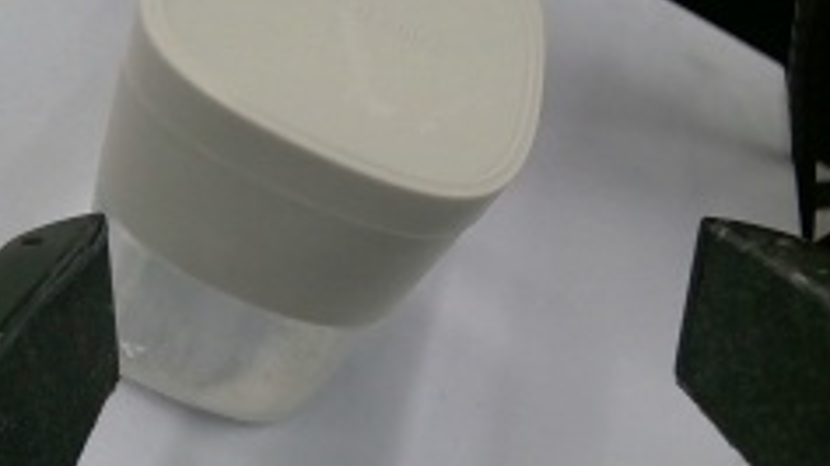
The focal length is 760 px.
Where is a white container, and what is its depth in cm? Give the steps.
Location: (323, 117)
Edges: (122, 79), (487, 201)
Span in the image = sqrt((487 - 122)^2 + (201 - 79)^2) = 385 px
Actual span: about 6.6 cm
Depth = focal length * actual span / span in the image = 760 * 6.6 / 385 = 13.0 cm
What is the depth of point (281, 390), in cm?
19.8
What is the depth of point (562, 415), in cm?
24.9
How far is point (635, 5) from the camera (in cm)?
39.7
